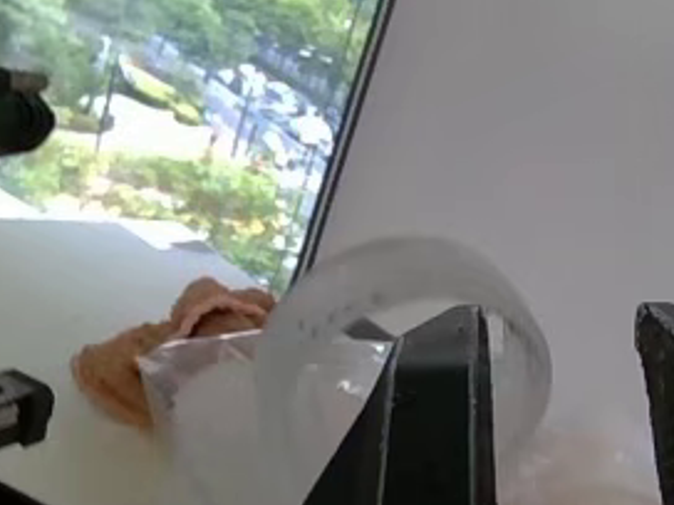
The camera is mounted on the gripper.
Distance of point column 135, row 399 from camera < 400 millimetres?
No
In terms of depth, which comes first from the camera: point column 348, row 144 or point column 358, row 271?
Point column 358, row 271 is nearer.
Can you estimate how far point column 308, row 295 is from point column 216, row 328? (Unit: millimetres)
Somewhere around 490 millimetres.
From this vantage point, how far off is point column 216, row 328? (Unit: millimetres)
603 millimetres, roughly.
distance from camera to point column 382, row 102? (Unit: millimetres)
Roughly 848 millimetres.
